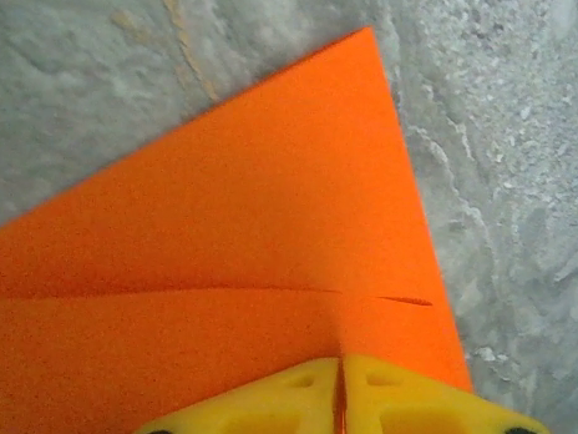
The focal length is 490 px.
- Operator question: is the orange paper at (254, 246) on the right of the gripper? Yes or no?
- No.
